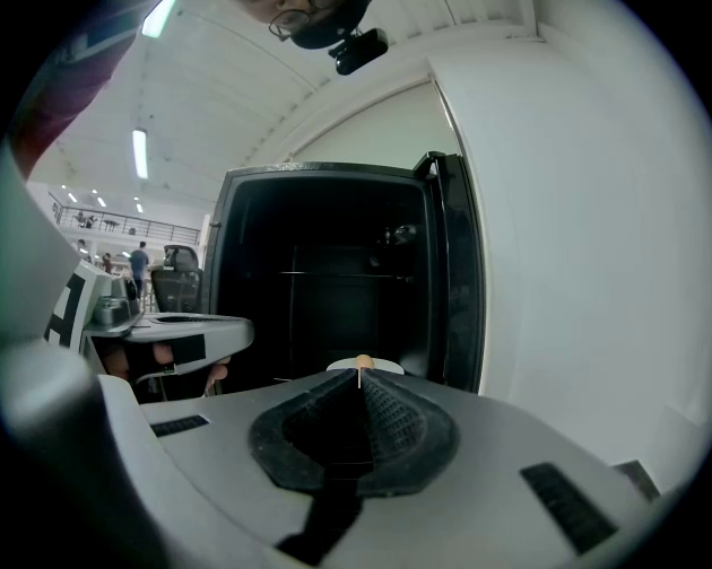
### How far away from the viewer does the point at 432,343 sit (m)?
0.238 m or so.

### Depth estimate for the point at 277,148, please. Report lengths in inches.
Close to 74.9 in.

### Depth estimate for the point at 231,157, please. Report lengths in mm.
Roughly 1922 mm.

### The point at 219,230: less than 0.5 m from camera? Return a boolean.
True

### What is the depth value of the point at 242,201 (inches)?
10.3 in, roughly.

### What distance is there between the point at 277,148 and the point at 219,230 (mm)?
They're about 2637 mm apart.

